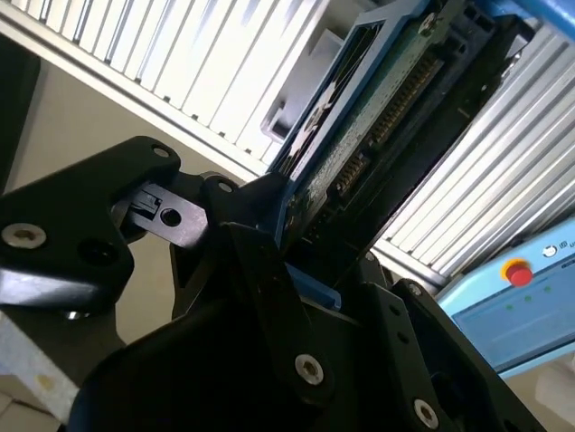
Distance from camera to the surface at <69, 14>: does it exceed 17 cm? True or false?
true

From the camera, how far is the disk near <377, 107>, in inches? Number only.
4.5

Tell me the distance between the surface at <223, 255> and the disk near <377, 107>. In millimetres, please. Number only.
68

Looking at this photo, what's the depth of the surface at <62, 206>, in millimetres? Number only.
76

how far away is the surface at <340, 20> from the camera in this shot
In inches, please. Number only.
15.6

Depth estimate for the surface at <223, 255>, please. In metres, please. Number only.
0.091

